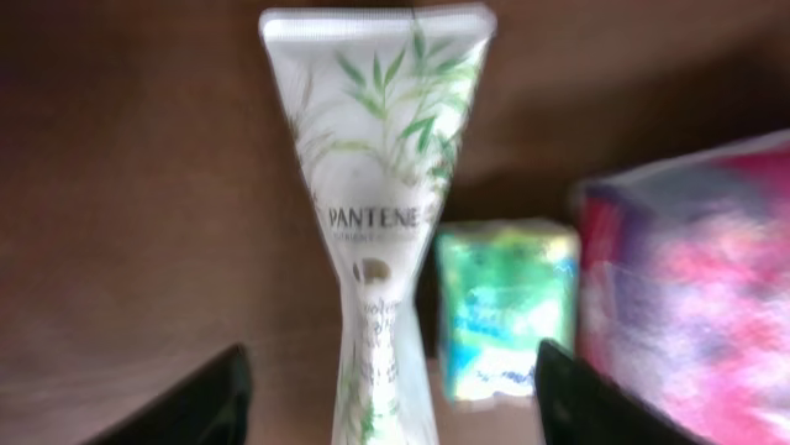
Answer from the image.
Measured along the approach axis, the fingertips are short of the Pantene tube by 66 mm.
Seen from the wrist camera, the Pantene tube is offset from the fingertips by 5 mm left.
